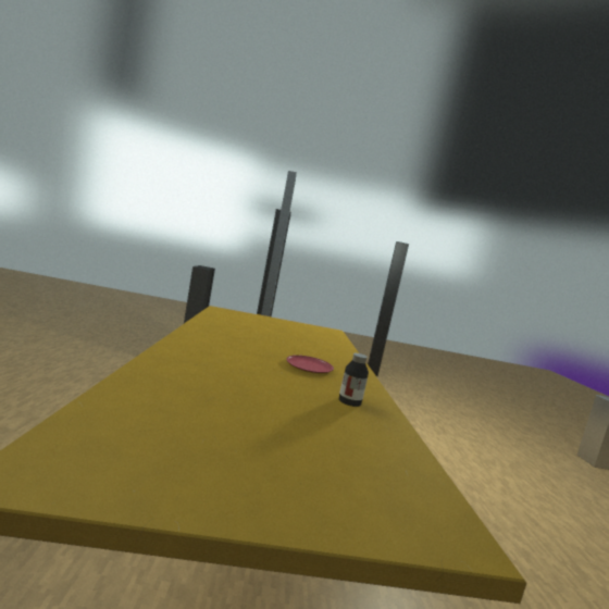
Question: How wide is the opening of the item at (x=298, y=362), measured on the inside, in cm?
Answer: About 12.8 cm

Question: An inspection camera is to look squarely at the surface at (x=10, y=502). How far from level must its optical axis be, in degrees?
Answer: About 89 deg

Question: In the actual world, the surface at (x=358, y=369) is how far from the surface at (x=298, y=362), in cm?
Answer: About 26.6 cm

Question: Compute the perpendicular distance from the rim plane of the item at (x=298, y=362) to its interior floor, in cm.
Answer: About 0.9 cm

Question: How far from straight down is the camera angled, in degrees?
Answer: About 83 deg

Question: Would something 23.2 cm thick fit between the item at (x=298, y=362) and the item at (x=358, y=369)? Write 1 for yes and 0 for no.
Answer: 0

